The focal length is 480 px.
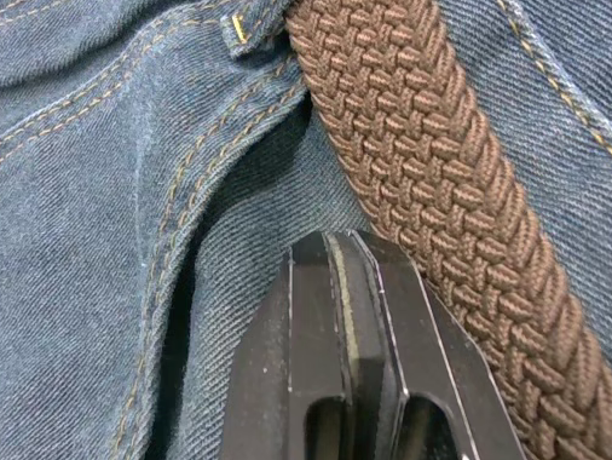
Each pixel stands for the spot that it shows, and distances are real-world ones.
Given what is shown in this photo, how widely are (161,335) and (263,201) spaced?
0.102 ft

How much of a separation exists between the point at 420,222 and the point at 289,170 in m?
0.029

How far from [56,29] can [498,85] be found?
0.106 metres

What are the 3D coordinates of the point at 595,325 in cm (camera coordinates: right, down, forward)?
(4.5, 1.5, 7.3)

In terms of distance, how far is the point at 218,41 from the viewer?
102mm

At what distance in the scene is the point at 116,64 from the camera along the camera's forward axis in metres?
0.114

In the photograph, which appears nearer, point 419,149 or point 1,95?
point 419,149

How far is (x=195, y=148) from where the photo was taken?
9.4 cm

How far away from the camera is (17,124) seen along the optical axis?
4.77 inches

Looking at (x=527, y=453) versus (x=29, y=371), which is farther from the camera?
(x=29, y=371)

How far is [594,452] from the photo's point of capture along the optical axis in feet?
0.206

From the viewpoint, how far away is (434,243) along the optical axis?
0.079m

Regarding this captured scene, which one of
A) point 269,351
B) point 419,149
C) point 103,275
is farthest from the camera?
point 103,275

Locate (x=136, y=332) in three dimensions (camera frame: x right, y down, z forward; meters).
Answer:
(-0.035, 0.021, 0.097)

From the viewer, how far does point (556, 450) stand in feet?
0.212

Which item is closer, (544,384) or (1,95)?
(544,384)

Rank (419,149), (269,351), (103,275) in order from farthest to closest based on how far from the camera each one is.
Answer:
(103,275) → (419,149) → (269,351)

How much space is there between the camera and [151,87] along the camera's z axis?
10.3 cm

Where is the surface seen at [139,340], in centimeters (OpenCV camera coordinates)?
(-3.2, 2.1, 9.1)

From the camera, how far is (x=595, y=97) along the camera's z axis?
0.083 metres

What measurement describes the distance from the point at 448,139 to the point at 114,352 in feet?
0.252

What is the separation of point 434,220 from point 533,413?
32 millimetres
